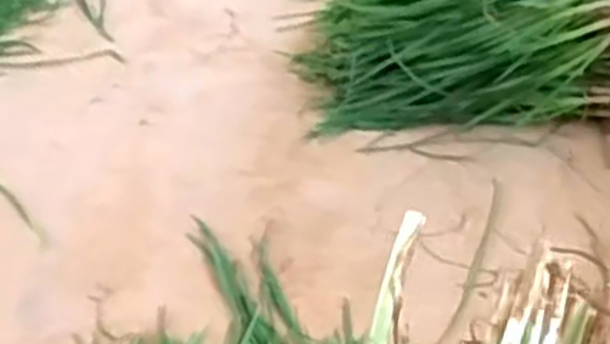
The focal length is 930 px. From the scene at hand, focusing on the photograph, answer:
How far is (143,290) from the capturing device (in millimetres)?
1336

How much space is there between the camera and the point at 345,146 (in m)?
1.485

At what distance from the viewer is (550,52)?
1363 mm

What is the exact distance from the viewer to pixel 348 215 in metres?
1.308

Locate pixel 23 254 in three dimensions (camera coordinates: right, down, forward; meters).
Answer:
(-0.410, 0.124, 1.453)

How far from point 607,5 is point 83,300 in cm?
84.8

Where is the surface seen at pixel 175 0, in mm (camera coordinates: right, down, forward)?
(-258, -348, 2004)

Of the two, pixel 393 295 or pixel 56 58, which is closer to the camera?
pixel 393 295

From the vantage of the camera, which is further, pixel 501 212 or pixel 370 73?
pixel 370 73

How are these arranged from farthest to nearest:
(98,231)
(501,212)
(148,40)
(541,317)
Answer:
(148,40)
(98,231)
(501,212)
(541,317)

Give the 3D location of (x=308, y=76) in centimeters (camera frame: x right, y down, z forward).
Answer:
(0.9, -16.6, 167.1)

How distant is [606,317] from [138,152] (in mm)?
1286

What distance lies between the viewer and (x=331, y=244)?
4.184 ft

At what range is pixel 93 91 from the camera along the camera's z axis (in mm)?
1773

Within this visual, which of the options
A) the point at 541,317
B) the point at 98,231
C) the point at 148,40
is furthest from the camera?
the point at 148,40

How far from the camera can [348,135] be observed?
151.6 centimetres

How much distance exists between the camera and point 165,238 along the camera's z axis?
1.396 meters

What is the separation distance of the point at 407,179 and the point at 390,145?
0.377 feet

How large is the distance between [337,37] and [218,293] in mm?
563

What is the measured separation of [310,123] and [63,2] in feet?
2.567

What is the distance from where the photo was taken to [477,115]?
4.708 ft

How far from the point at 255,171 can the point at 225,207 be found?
3.45 inches

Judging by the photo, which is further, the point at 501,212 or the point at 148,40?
the point at 148,40
